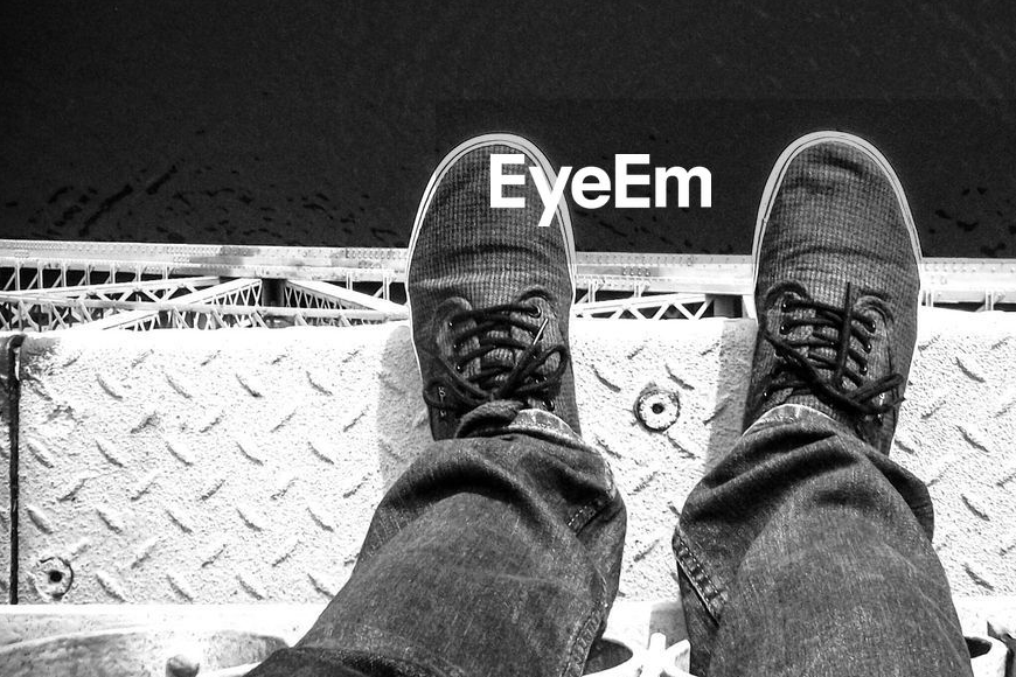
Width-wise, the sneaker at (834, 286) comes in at 109 mm.
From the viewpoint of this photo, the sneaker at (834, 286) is 749 mm away.
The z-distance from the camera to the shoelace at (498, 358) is 693 mm.
